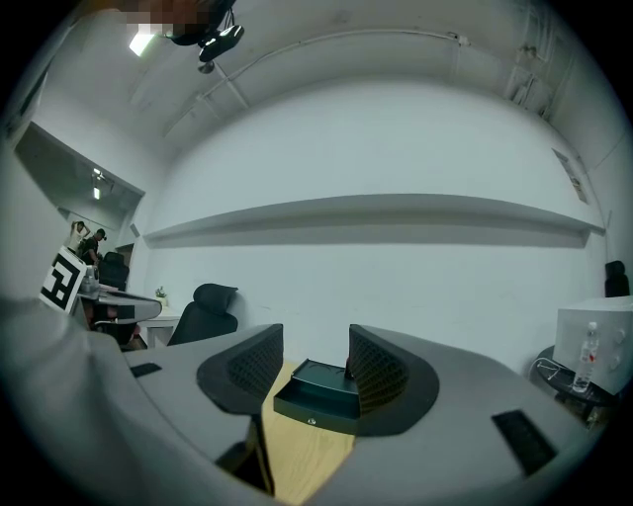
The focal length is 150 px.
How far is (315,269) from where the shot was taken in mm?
716

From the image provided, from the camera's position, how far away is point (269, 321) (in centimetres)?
71.0

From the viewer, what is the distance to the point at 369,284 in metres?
0.624

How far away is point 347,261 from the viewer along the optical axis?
68.0cm

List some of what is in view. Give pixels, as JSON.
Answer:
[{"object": "box", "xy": [317, 392]}]

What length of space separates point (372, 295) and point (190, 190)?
163.9 centimetres

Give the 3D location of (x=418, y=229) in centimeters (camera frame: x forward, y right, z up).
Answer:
(61.6, 48.6, 10.5)

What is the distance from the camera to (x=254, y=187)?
760 mm

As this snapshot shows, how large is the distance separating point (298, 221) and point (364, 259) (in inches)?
16.08

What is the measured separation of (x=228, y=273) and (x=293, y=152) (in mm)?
828

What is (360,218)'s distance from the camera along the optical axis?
71.4 centimetres

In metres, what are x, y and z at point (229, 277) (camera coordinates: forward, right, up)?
(0.863, -0.538, -0.159)

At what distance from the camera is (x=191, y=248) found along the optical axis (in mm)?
1090

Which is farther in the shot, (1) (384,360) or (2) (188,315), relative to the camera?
(2) (188,315)

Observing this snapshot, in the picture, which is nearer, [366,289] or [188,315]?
[366,289]

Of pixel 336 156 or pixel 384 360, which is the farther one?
pixel 336 156

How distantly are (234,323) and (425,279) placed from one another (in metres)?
0.875

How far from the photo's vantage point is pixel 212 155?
1.126 m
